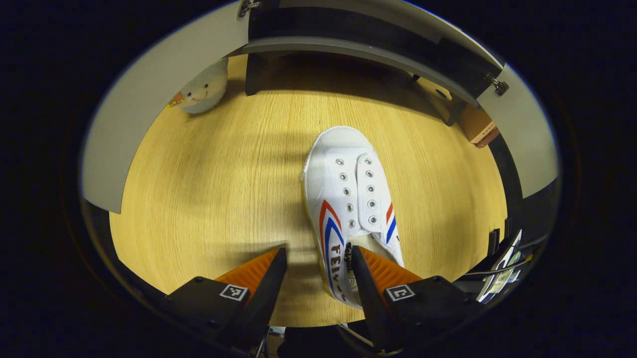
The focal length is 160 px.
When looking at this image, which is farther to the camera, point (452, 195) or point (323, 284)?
point (452, 195)

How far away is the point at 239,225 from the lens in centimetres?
15.1

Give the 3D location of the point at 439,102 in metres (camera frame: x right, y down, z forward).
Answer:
(0.380, -0.274, 0.330)

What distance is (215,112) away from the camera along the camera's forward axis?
0.201m

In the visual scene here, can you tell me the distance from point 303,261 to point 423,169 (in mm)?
231

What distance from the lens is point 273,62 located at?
0.894 feet

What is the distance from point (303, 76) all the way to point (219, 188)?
28.2 cm

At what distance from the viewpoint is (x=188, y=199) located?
0.488 feet

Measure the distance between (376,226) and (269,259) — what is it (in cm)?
10.5

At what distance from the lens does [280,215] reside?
16.3 cm

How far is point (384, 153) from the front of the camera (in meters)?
0.214

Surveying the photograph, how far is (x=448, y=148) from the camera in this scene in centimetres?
25.2

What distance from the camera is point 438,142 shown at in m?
0.250

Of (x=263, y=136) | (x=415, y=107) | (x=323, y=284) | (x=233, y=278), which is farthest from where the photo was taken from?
(x=415, y=107)

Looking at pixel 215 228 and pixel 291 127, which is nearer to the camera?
pixel 215 228

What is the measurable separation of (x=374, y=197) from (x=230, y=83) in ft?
1.137

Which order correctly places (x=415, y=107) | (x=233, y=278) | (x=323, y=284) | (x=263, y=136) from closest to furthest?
(x=233, y=278) < (x=323, y=284) < (x=263, y=136) < (x=415, y=107)

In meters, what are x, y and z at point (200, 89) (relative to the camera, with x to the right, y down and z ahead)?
(-0.172, -0.151, 0.147)

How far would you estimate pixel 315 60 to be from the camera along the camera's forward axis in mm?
294

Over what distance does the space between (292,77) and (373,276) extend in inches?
14.24

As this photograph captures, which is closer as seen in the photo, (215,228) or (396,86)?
(215,228)

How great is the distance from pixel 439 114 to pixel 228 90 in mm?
500

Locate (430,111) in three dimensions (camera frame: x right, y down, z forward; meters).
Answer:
(0.286, -0.196, 0.291)
